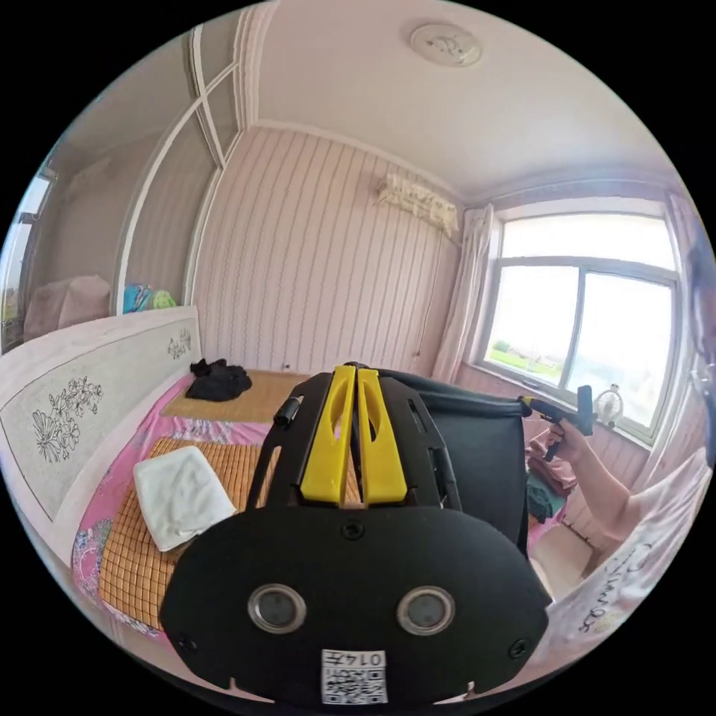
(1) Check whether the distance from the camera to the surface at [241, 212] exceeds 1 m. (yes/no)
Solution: Yes.
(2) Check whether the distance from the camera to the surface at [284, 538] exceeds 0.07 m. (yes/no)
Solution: No.
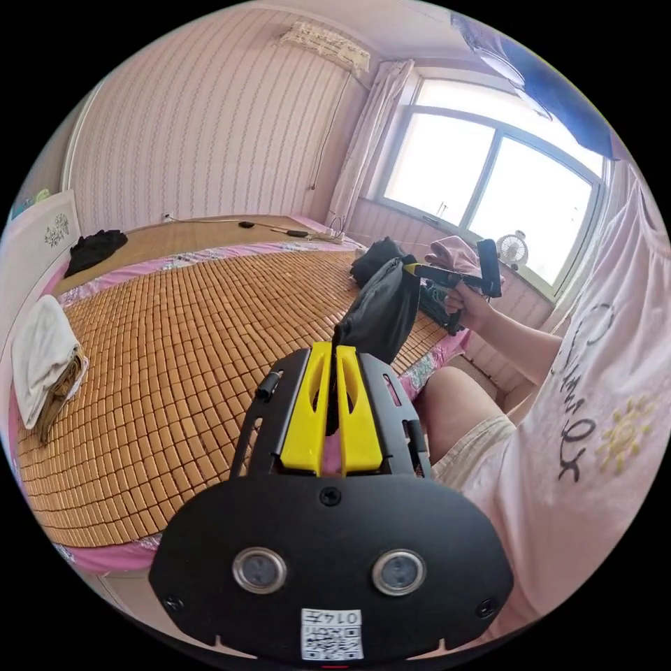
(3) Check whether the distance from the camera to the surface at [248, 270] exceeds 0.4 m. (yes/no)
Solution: Yes.
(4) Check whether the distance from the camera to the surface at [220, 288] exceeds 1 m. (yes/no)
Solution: No.
